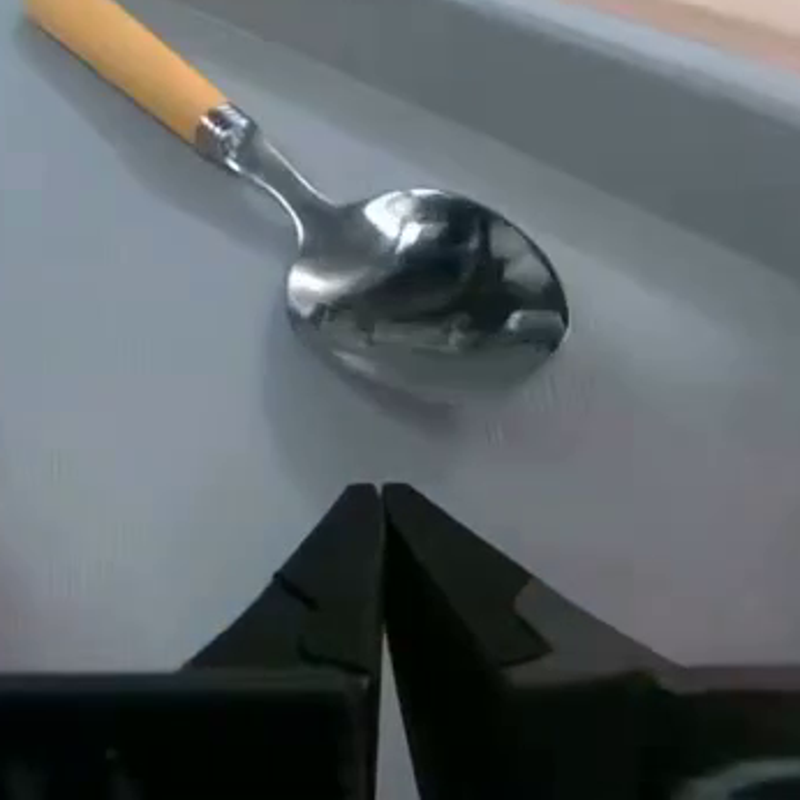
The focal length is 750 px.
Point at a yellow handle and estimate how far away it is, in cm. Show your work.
Location: (72, 10)
Endpoints: (103, 73), (142, 25)
Size in the image = √((142 − 103)² + (73 − 25)²) = 62 px
Real size ≈ 1.6 cm
Depth = focal length × real size ÷ size in the image = 750 × 1.6 ÷ 62 = 19.4 cm
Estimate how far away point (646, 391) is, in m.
0.129
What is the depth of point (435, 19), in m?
0.160
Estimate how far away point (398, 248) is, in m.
0.143
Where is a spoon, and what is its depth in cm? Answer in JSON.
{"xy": [426, 299], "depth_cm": 13.7}
